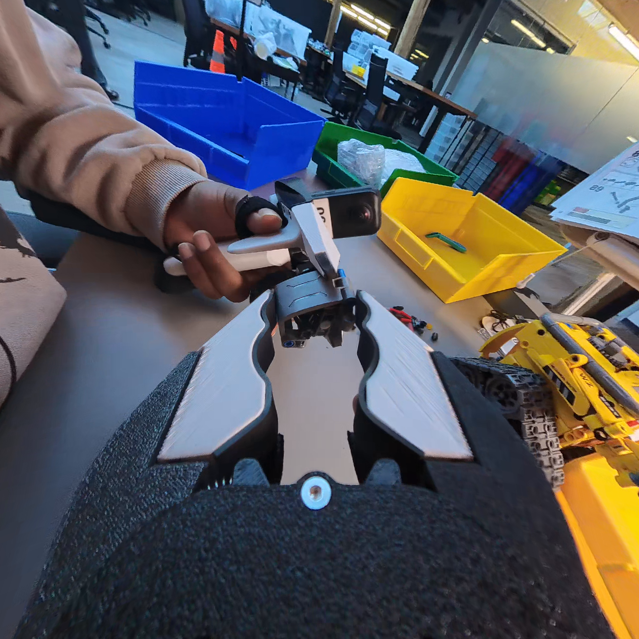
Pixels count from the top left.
<question>What's the camera depth reading for point (510,210)? (Unit: m) Answer in JSON.</question>
<answer>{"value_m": 4.28}</answer>
<question>distance from camera to point (317,82)? (Unit: m) Answer in JSON.</question>
<answer>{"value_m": 4.89}</answer>
<question>Point (371,383) — depth? (Unit: m) Answer in JSON.</question>
<answer>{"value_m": 0.08}</answer>
<question>Give the 3D distance separating point (510,210) and point (493,131). (Unit: m) Answer in JSON.</question>
<answer>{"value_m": 1.33}</answer>
